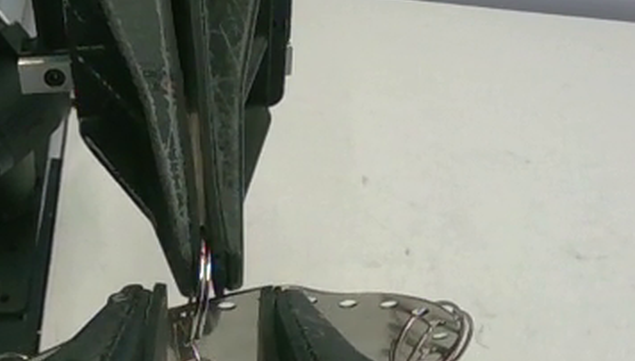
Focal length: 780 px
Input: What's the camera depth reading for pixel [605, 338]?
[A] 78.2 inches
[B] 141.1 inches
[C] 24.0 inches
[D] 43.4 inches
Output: C
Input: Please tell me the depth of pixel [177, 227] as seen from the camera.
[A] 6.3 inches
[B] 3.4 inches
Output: A
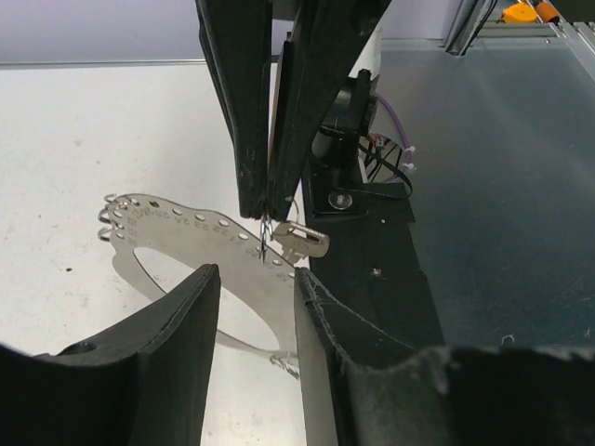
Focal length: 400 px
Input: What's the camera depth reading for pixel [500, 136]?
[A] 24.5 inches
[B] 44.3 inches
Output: A
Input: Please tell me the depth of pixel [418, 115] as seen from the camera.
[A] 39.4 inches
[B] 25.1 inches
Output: B
